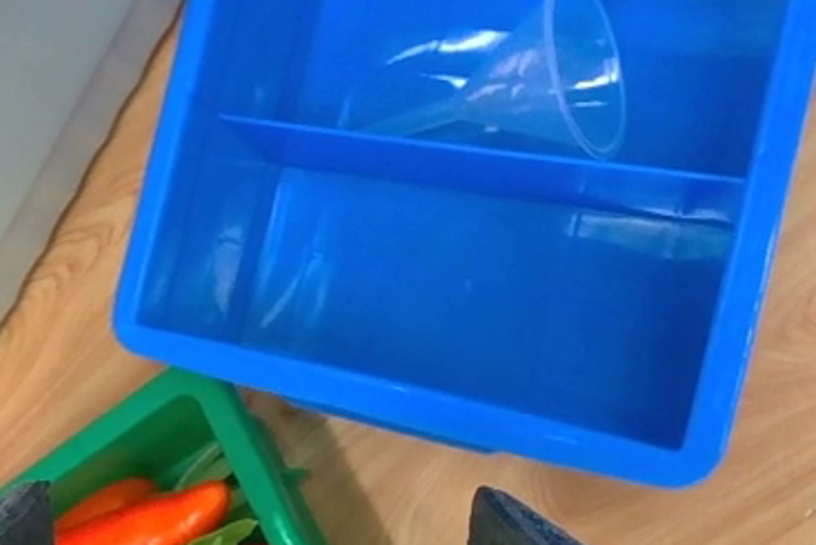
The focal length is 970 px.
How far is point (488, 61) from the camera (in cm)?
33.9
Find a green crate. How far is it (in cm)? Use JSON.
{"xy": [183, 412], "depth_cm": 36.2}
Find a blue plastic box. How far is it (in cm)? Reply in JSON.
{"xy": [483, 290], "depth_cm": 36.3}
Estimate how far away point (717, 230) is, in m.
0.33
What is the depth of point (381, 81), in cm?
38.5
